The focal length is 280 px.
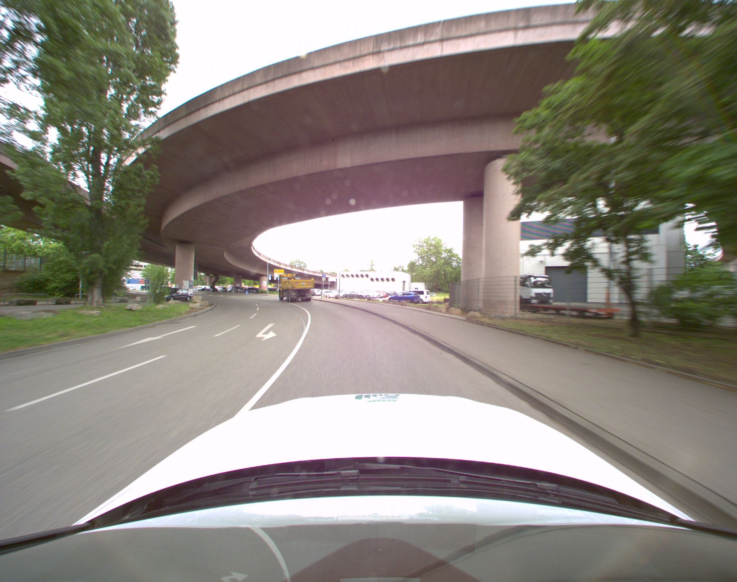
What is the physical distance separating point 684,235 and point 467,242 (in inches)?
677

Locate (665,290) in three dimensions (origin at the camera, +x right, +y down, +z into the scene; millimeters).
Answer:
(11015, 52, 10400)

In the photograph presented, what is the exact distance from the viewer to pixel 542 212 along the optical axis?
22.2ft

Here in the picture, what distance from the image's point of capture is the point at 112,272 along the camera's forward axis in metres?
15.4

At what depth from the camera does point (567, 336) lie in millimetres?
7685

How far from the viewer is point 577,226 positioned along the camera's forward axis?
10117 mm

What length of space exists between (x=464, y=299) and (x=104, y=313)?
2020 cm

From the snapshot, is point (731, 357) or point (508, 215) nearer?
point (731, 357)

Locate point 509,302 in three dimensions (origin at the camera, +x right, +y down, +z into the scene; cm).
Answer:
(753, 71, 1523)

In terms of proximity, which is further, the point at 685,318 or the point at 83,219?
the point at 83,219

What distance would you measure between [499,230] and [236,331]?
14012 millimetres

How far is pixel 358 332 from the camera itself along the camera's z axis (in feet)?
31.7

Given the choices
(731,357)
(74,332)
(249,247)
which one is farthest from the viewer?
(249,247)

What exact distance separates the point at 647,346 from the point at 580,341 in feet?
4.00

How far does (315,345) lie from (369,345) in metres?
1.49

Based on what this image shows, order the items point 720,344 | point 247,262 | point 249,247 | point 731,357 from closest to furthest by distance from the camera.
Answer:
point 731,357 < point 720,344 < point 249,247 < point 247,262

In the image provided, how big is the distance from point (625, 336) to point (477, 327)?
3959mm

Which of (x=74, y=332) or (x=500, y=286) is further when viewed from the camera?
(x=500, y=286)

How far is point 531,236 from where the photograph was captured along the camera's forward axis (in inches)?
1668

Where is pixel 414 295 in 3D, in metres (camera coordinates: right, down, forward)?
(5.24, 0.82, 35.70)

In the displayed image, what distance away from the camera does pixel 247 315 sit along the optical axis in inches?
668

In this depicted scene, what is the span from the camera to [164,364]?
19.1 ft

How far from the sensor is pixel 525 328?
899 cm
